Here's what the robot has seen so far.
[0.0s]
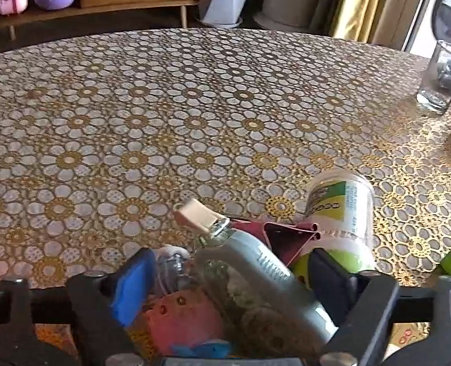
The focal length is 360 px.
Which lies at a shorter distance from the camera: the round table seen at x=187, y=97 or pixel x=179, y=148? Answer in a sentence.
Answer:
In the depth comparison of the round table seen at x=187, y=97 and pixel x=179, y=148, the closer one is pixel x=179, y=148.
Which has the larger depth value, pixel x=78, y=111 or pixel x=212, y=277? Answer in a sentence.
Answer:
Given pixel x=78, y=111 and pixel x=212, y=277, the farther one from the lens is pixel x=78, y=111.
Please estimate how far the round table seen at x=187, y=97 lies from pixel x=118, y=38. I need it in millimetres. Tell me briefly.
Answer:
The round table seen at x=187, y=97 and pixel x=118, y=38 are 144mm apart.
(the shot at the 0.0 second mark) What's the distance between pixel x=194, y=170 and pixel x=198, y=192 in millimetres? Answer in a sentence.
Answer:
The segment joining pixel x=194, y=170 and pixel x=198, y=192 has a length of 21mm.
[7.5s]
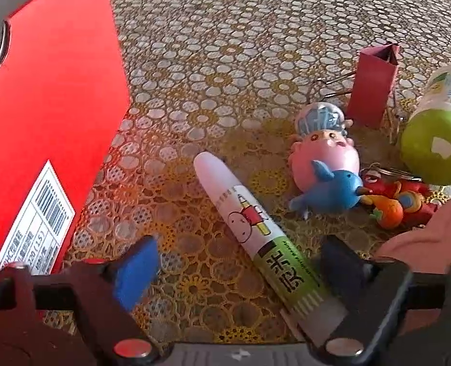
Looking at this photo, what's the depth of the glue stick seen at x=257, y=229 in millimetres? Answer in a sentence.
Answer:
Looking through the camera, the glue stick seen at x=257, y=229 is about 153mm away.
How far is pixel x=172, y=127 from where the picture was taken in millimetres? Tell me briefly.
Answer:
The distance between the lens and pixel x=172, y=127 is 222mm.
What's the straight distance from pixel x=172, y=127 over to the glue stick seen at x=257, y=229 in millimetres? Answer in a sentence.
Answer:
The actual distance between pixel x=172, y=127 and the glue stick seen at x=257, y=229 is close to 100mm.
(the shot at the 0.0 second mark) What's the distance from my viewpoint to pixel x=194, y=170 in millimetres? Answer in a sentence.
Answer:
From where the picture was taken, pixel x=194, y=170 is about 256mm away.
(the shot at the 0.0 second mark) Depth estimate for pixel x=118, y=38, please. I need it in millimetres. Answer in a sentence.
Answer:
Judging by eye, pixel x=118, y=38 is 385mm from the camera.
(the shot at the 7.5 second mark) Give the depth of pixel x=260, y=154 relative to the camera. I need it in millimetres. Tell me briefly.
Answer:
Pixel x=260, y=154 lies at roughly 205mm from the camera.
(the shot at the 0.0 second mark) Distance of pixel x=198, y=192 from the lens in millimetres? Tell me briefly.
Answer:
The distance between the lens and pixel x=198, y=192 is 241mm.
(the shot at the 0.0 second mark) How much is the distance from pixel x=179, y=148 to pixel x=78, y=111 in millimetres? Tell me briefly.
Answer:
Pixel x=78, y=111 lies at a distance from pixel x=179, y=148 of about 95mm.
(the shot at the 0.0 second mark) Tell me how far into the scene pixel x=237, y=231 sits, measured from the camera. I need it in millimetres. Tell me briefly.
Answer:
Pixel x=237, y=231 is at a depth of 144mm.
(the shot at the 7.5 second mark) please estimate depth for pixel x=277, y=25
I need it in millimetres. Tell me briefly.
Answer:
The z-distance from the camera to pixel x=277, y=25 is 311mm.
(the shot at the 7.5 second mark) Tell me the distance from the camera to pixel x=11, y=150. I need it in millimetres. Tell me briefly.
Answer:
The distance between the lens and pixel x=11, y=150 is 118mm.
